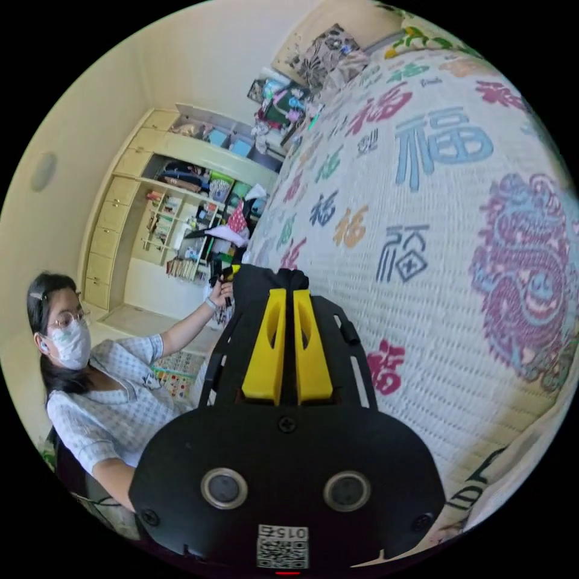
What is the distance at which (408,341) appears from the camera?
11.2 cm

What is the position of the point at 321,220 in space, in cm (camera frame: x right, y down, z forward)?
(5.6, -13.1, 28.3)

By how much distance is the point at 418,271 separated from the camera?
11.8 cm

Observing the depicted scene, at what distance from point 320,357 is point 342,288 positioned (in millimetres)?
140

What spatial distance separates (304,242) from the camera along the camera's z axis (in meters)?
0.32

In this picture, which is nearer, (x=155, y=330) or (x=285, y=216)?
(x=285, y=216)

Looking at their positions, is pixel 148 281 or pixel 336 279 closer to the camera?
pixel 336 279

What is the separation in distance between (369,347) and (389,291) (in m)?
0.06

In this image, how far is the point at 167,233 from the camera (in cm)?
210.5

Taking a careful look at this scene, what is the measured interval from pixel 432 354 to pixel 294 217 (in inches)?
16.11

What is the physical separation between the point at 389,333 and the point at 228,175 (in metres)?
2.56

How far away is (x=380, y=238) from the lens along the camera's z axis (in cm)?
16.1

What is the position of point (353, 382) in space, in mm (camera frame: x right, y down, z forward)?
(26, 36, 61)

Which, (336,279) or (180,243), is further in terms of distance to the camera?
(180,243)

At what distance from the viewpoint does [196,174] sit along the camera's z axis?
178.5cm

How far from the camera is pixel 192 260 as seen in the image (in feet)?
7.06

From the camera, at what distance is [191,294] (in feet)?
8.07

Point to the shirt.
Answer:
[259, 283]
